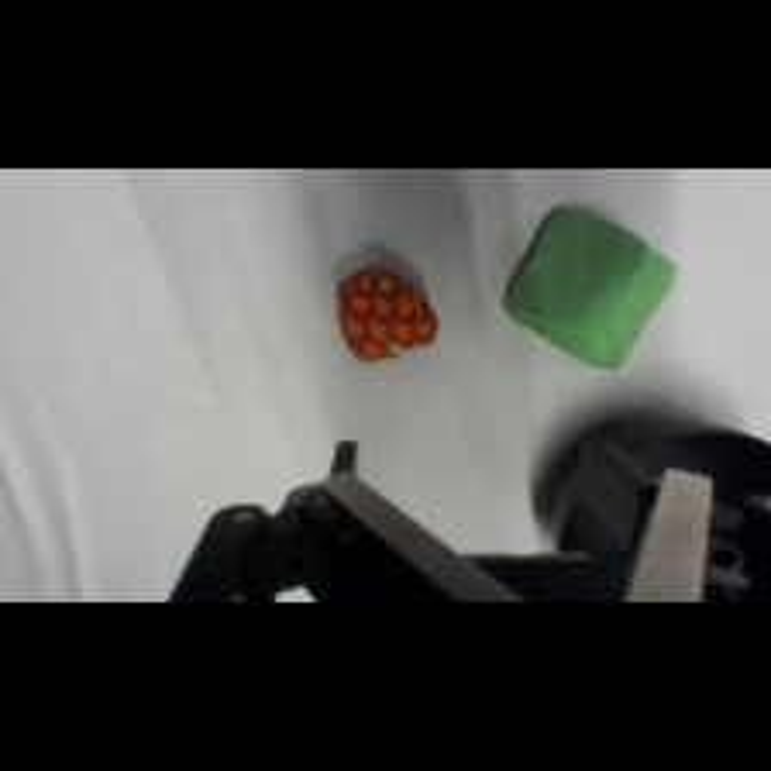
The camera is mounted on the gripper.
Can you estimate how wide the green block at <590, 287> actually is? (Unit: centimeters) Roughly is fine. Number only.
9
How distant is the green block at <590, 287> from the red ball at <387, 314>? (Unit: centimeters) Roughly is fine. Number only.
13
